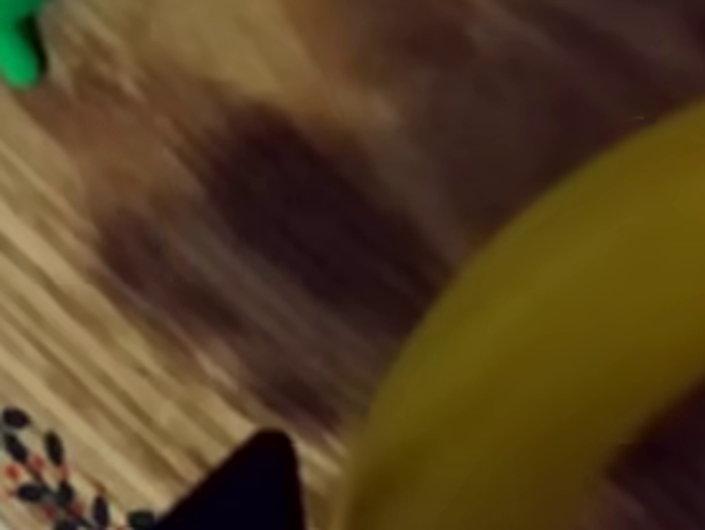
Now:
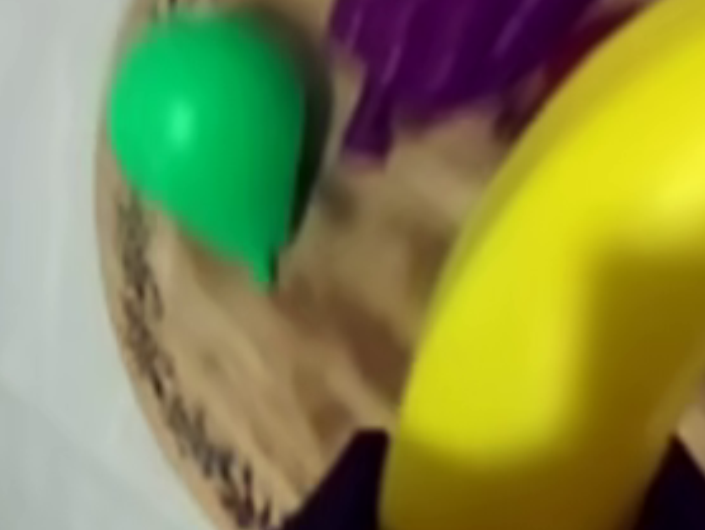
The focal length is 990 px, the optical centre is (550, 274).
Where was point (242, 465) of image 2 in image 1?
[42, 430]
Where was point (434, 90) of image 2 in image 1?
out of view
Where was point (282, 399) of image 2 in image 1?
[87, 296]
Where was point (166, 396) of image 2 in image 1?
out of view
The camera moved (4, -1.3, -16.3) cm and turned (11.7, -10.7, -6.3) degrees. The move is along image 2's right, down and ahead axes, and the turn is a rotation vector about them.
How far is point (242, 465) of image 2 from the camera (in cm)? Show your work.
Match in image 1: (42, 430)
Lens distortion: too large to triangulate
Depth by eye ≈ 34.8 cm
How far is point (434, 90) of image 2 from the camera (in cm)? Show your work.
Match in image 1: out of view, so can't triangulate
Depth by eye ≈ 24.8 cm
